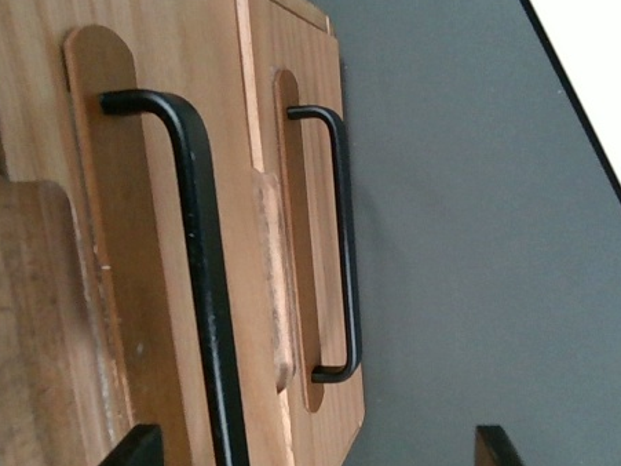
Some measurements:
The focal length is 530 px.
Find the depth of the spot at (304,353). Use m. The depth is 0.327 m.
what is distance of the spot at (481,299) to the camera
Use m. Somewhere near 0.422 m.
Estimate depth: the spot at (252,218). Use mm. 286 mm.
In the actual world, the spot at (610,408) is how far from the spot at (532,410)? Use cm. Best guess: 6.0 cm.
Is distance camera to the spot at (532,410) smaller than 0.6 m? yes
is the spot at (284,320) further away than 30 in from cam no
